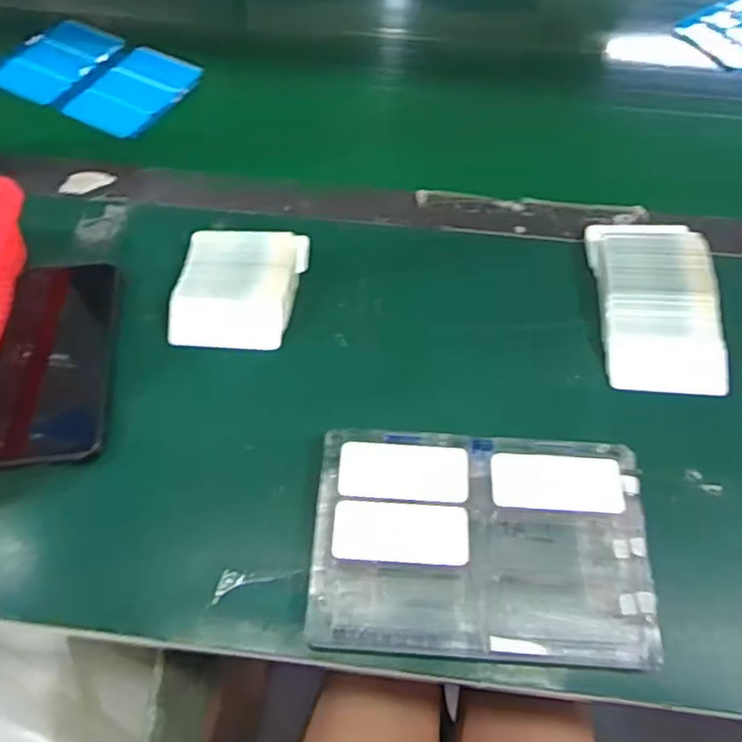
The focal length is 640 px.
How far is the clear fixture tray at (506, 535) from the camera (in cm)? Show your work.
Endpoints: (311, 539), (649, 561)
Real size ≈ 21.5 cm
Size in the image = √((649 − 311)² + (561 − 539)²) = 339 px
Depth = focal length × real size / size in the image = 640 × 21.5 / 339 = 40.6 cm
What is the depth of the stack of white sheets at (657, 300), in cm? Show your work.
Endpoints: (644, 225), (673, 394)
Real size ≈ 13.3 cm
Size in the image = √((673 − 644)² + (394 − 225)²) = 171 px
Depth = focal length × real size / size in the image = 640 × 13.3 / 171 = 49.8 cm
